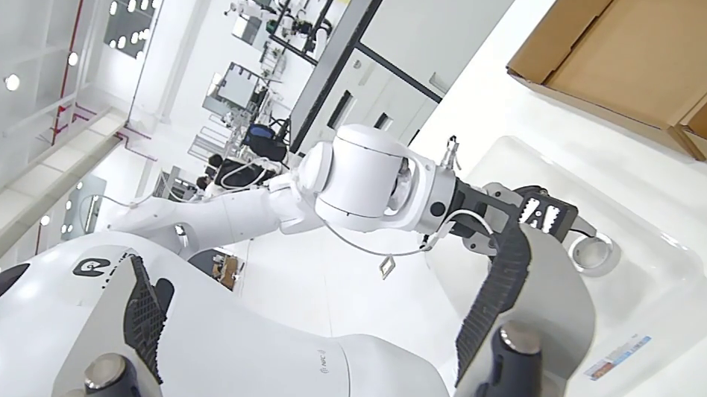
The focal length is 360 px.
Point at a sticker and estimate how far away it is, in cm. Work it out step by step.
Location: (626, 349)
Edge pixels: (589, 377), (645, 336)
Apparent span = √((645 − 589)² + (377 − 336)²) = 69 px
Actual span ≈ 6.8 cm
Depth = focal length × actual span / apparent span = 360 × 6.8 / 69 = 35.5 cm
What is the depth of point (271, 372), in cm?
43.6
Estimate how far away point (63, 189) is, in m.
4.781
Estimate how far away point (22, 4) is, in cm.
365.3
